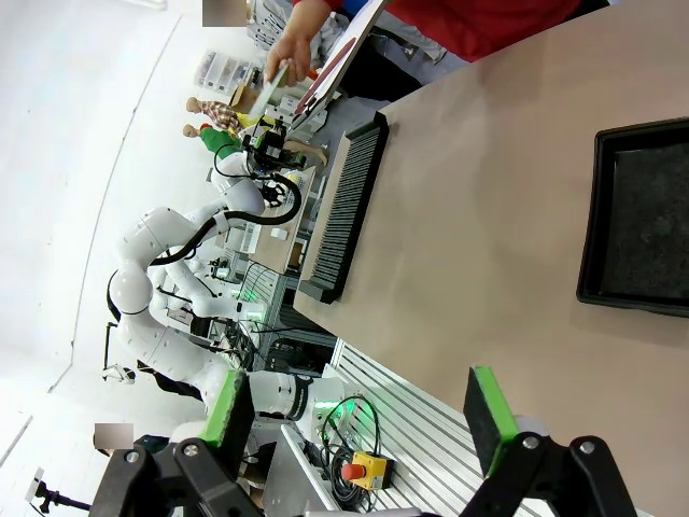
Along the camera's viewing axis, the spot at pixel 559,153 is 437 millimetres out.
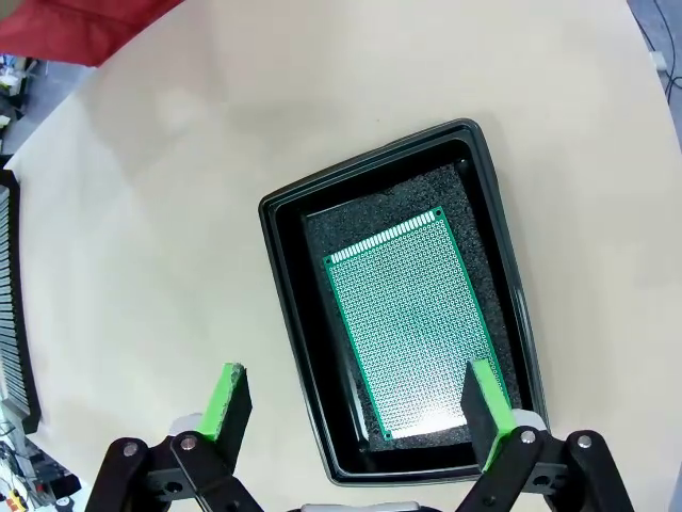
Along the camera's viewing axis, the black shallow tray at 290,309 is 231 millimetres out.
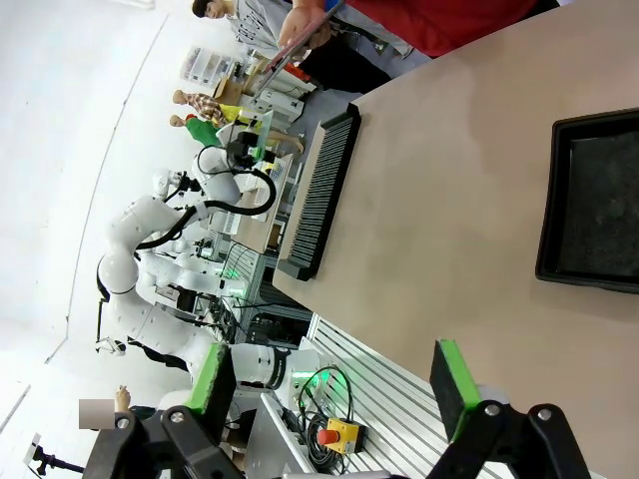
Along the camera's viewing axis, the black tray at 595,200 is 304 millimetres out.
